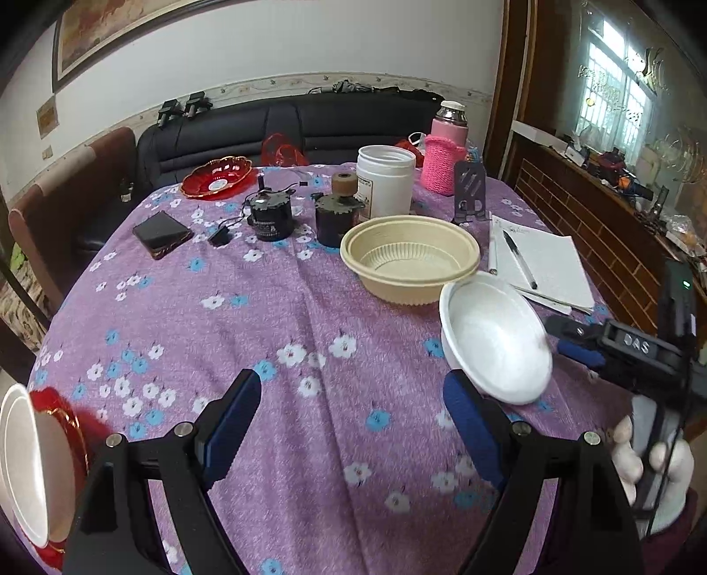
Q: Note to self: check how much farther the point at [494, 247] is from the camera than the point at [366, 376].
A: around 0.11 metres
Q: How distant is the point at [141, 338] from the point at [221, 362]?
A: around 0.12 metres
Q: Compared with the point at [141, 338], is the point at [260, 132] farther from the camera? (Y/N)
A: Y
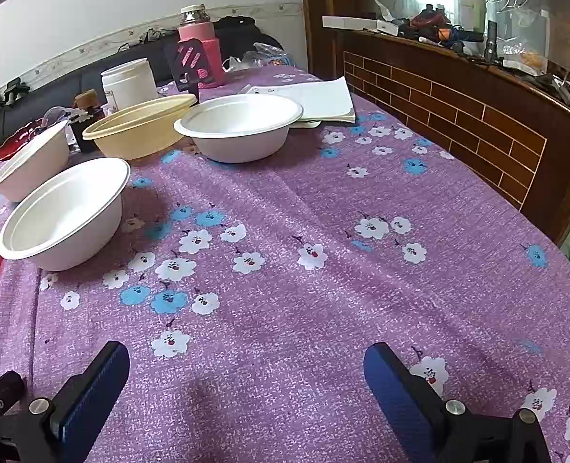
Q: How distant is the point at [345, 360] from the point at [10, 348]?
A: around 0.23 metres
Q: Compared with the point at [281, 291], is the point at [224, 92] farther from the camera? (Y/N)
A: Y
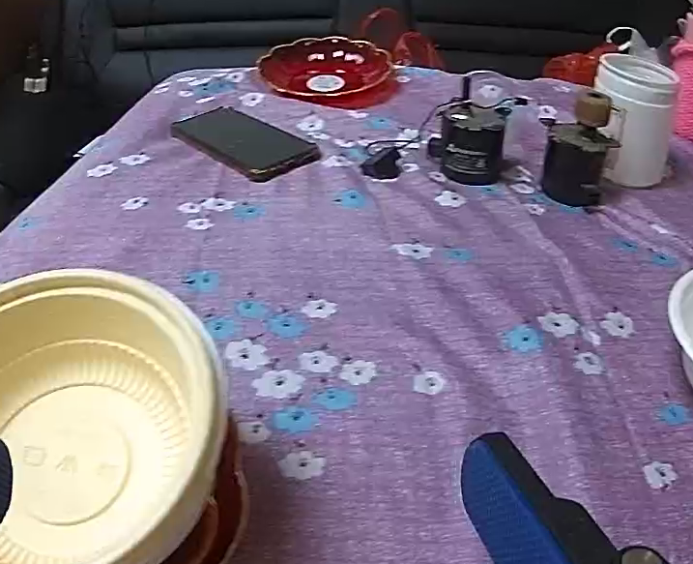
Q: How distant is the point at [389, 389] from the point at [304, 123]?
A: around 0.36 metres
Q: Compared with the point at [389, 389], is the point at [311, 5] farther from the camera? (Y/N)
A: Y
